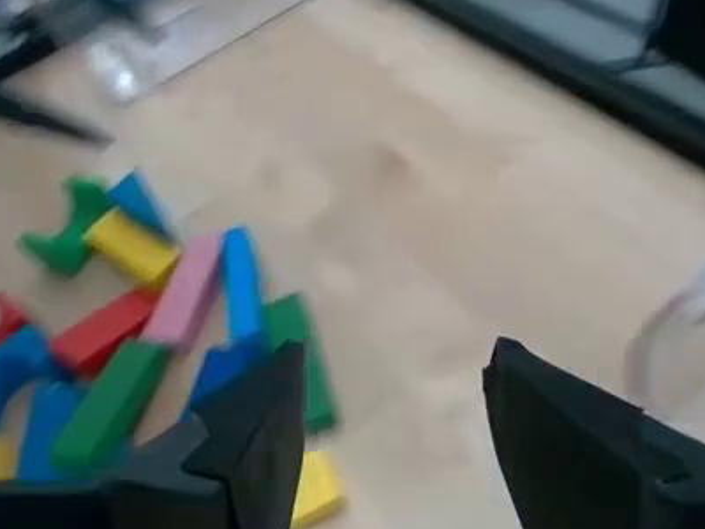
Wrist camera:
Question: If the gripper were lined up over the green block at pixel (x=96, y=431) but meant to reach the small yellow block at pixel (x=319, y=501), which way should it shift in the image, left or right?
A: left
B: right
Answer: B

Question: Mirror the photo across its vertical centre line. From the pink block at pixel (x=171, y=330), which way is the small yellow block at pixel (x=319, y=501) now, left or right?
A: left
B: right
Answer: A

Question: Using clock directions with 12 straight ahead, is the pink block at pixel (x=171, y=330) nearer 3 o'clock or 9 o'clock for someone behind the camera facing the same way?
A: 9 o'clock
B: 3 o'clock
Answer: A

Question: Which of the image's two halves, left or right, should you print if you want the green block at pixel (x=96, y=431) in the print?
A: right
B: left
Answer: B

